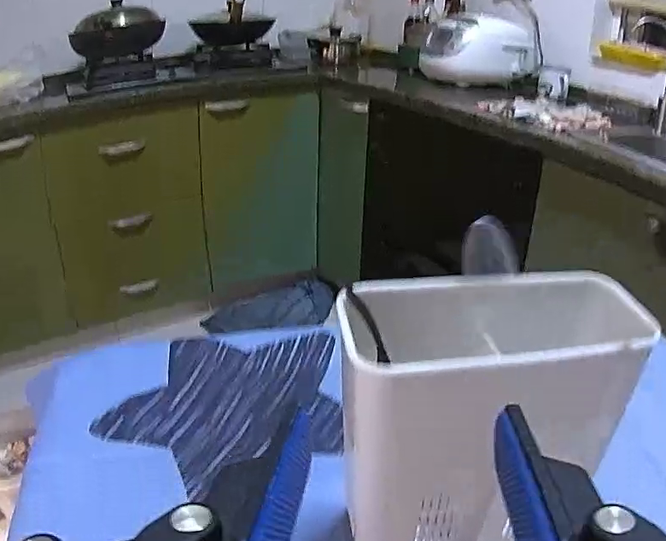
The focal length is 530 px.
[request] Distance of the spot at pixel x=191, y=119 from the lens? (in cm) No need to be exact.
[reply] 148 centimeters
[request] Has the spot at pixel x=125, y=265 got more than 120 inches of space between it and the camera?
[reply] no
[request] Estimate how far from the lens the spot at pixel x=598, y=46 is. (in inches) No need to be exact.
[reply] 52 inches
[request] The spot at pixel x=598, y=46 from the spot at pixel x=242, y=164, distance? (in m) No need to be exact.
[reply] 1.16 meters
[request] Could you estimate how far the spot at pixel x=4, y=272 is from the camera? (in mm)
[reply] 1365 millimeters
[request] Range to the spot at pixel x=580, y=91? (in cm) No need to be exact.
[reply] 139 centimeters
